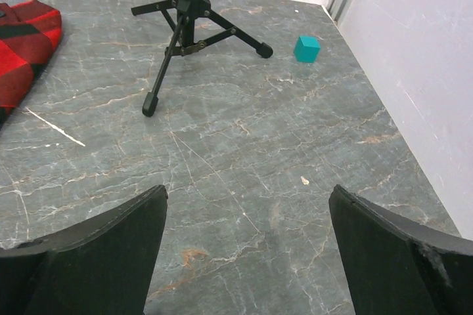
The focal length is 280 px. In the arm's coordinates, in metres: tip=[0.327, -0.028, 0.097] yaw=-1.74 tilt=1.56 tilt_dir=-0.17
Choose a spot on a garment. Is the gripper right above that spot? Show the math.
Garment: at (17, 29)
Where the gripper would land: (224, 250)
Gap right in the picture ≈ -0.224 m
Gap up in the picture ≈ 0.195 m
Picture right, in the arm's axes = (cos(yaw), sin(yaw)) = (cos(-1.74), sin(-1.74)) = (-0.168, -0.986)
Picture up, in the arm's axes = (-sin(yaw), cos(yaw)) = (0.986, -0.168)
Move = gap right * picture right + gap up * picture up = -0.224 * (-0.168, -0.986) + 0.195 * (0.986, -0.168) = (0.230, 0.188) m
Target = tip + move = (0.327, -0.028) + (0.230, 0.188) = (0.557, 0.160) m
Distance to move = sqrt(0.230^2 + 0.188^2) = 0.297 m
Lined up (within 0.02 m)? 0.297 >= 0.02, so no
